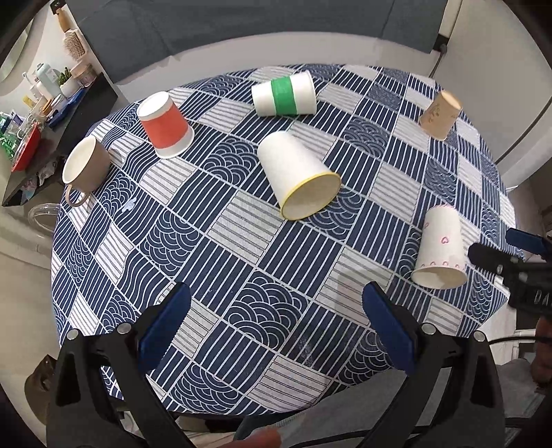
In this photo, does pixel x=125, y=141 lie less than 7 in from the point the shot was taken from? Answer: No.
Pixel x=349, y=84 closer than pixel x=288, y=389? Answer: No.
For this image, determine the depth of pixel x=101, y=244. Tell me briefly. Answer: Looking through the camera, pixel x=101, y=244 is about 10.2 in away.
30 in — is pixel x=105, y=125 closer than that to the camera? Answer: Yes.
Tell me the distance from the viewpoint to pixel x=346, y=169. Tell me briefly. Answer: By my estimate, pixel x=346, y=169 is 11.1 in from the camera.
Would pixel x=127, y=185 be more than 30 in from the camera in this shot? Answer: No.
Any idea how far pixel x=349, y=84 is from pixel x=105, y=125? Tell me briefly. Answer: Between pixel x=349, y=84 and pixel x=105, y=125, the distance is 22.7 in.
